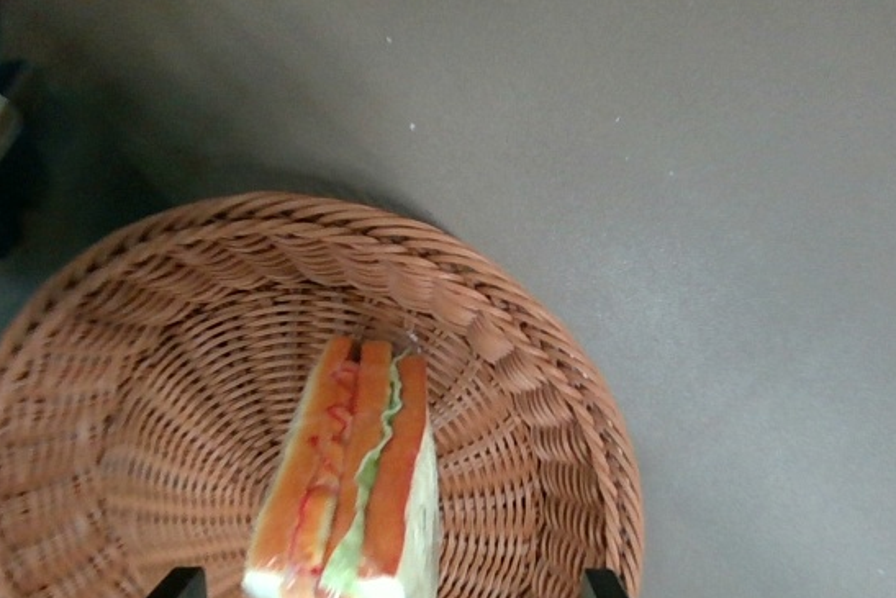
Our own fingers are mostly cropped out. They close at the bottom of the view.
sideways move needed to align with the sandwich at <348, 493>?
left: 1.9 cm

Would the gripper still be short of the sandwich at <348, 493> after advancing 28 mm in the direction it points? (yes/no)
yes

